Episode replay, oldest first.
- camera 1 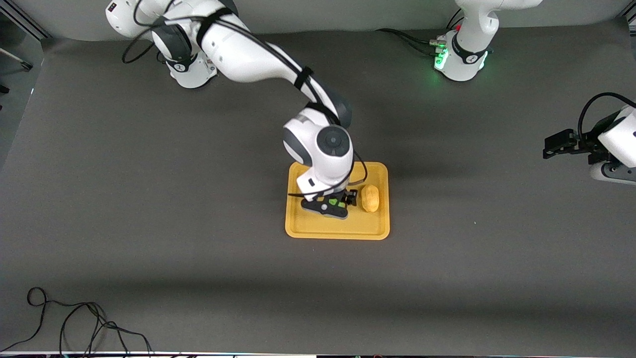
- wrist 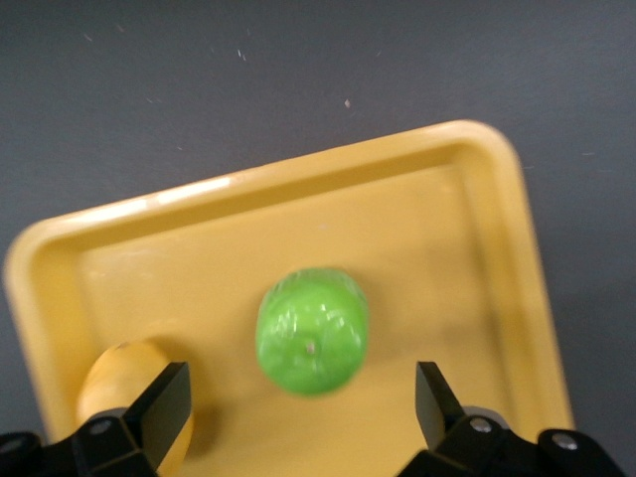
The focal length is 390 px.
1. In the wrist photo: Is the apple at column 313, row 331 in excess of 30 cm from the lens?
no
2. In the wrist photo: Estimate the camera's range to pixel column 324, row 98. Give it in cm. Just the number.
25.9
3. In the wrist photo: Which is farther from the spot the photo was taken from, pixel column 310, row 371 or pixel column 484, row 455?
pixel column 310, row 371
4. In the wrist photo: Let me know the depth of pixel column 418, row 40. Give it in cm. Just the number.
25.7
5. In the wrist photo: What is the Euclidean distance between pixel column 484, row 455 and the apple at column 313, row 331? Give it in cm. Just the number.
10.8
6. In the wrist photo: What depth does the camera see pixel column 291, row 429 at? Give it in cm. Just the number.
26.7
